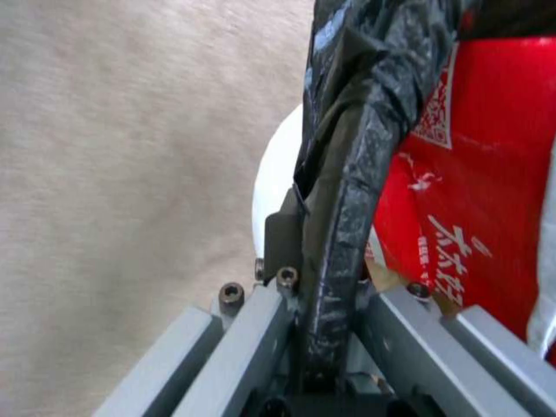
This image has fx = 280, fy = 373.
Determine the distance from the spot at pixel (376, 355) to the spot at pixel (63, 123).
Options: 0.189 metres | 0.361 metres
0.361 metres
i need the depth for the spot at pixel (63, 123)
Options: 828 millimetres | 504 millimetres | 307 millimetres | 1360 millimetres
307 millimetres
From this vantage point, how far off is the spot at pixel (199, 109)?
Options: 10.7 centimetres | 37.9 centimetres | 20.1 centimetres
37.9 centimetres
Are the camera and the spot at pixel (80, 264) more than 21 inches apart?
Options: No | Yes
No
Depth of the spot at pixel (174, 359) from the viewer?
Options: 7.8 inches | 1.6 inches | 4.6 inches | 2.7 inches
2.7 inches
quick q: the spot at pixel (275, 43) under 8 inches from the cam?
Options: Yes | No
No
